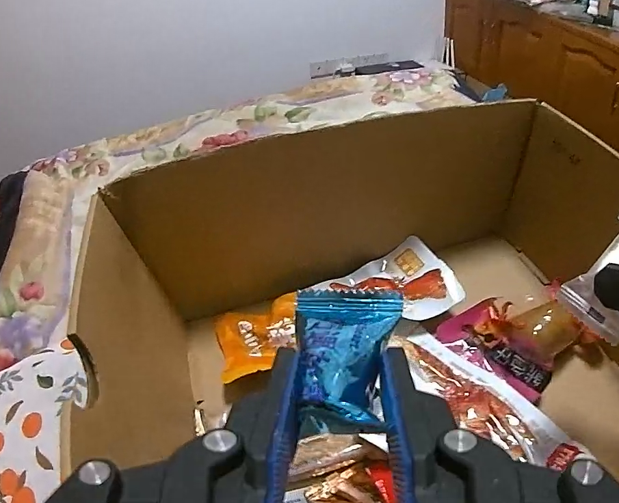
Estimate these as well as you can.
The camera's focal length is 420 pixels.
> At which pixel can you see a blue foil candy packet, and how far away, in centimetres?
341,353, 11.9 cm
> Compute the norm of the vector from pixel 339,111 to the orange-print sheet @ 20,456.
I'd say 113.3 cm.
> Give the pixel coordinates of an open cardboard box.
321,203
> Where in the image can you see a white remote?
I can't spot any white remote.
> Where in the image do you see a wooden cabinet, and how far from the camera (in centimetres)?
608,73, 109.7 cm
